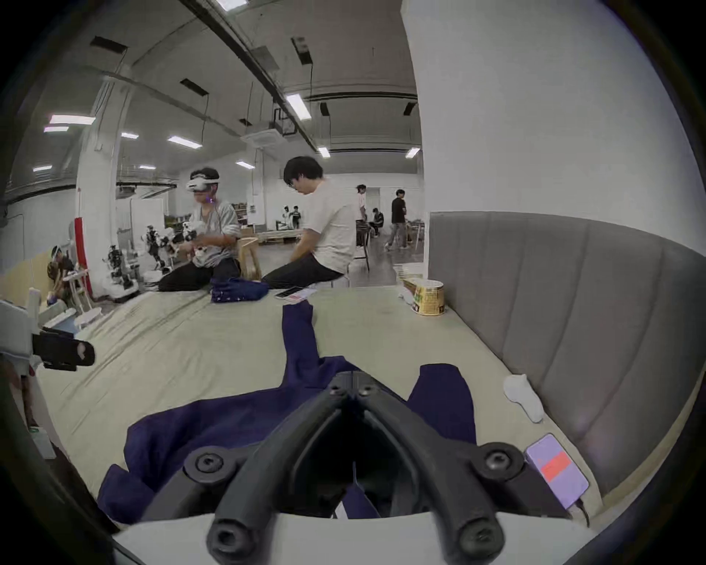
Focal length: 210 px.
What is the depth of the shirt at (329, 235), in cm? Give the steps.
Physical span ≈ 47.5 cm
Endpoints: (328, 268), (332, 186)
Apparent span = √((332 − 328)² + (268 − 186)²) = 82 px
Distance from the camera = focal length × physical span ÷ apparent span = 210 × 47.5 ÷ 82 = 121.6 cm
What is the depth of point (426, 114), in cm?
104.7
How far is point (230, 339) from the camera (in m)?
0.585
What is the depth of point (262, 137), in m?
4.448
